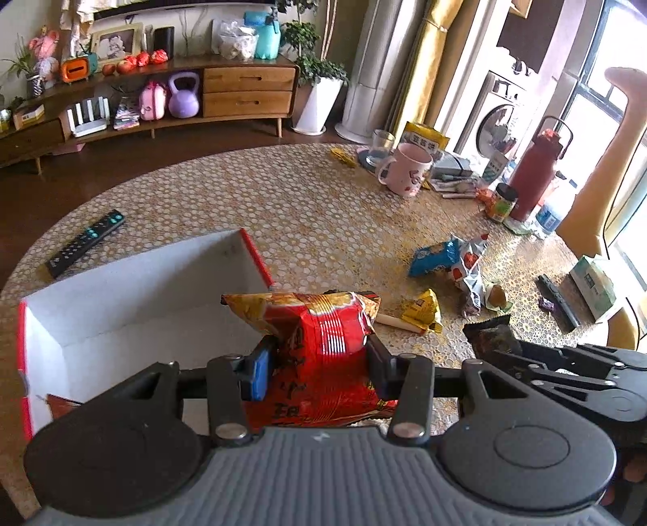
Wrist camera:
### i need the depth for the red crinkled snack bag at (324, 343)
roughly 12.6 cm

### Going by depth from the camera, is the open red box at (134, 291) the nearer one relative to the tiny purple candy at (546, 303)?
yes

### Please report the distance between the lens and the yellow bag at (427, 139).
roughly 59.4 cm

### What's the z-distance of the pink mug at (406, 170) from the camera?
roughly 59.3 cm

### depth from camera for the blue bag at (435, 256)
roughly 46.6 cm

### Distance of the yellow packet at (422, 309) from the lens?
roughly 40.1 cm

